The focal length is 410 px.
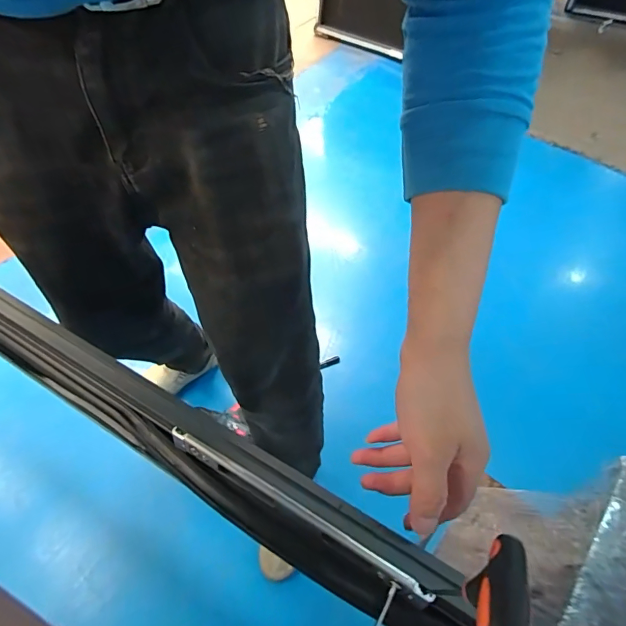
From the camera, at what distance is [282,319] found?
496mm

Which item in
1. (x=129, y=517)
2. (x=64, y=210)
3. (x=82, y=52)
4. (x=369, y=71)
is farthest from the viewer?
(x=369, y=71)

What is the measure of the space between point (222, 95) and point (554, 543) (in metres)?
0.529

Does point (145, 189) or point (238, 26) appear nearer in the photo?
point (238, 26)

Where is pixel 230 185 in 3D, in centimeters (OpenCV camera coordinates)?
(-8.1, -12.6, 40.2)

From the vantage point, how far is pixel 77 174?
426 millimetres

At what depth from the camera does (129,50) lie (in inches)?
13.38

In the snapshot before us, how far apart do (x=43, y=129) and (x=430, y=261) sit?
38.3 cm

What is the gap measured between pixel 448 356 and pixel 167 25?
34.9cm

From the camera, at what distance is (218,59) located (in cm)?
36.1

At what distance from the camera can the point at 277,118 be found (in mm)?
401

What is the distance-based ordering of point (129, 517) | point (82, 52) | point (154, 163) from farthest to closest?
point (129, 517), point (154, 163), point (82, 52)

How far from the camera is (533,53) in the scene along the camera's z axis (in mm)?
243

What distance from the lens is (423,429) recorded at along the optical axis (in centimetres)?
26.9

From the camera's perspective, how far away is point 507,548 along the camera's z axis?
179 millimetres

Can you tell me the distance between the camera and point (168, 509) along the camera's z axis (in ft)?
3.169

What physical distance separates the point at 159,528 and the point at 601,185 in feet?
6.290

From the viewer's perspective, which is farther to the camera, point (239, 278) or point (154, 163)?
point (239, 278)

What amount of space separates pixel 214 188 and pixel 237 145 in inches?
1.79

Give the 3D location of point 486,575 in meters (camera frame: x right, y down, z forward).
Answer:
(0.075, 0.113, 0.176)

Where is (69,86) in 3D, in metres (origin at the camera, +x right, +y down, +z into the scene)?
(-0.220, -0.204, 0.369)

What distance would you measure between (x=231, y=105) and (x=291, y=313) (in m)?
0.235

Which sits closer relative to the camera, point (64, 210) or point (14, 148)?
point (14, 148)
